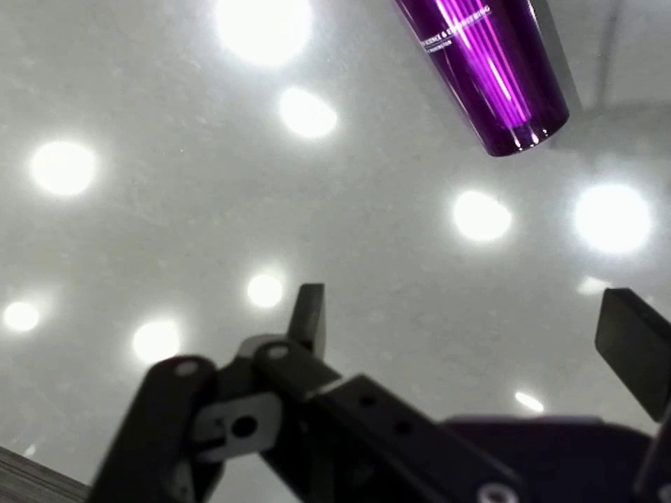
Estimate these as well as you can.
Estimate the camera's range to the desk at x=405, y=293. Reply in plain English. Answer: 0.521 metres or so.
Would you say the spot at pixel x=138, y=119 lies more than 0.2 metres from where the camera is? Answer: Yes
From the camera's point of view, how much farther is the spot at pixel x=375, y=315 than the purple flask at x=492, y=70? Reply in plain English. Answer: About 0.188 metres.
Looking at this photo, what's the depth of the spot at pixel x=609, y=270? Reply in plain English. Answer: Looks like 0.469 metres.
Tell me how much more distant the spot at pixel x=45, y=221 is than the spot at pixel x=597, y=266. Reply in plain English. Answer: Roughly 0.095 metres.
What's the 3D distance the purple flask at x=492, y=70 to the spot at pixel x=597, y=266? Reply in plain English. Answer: Close to 0.230 metres.
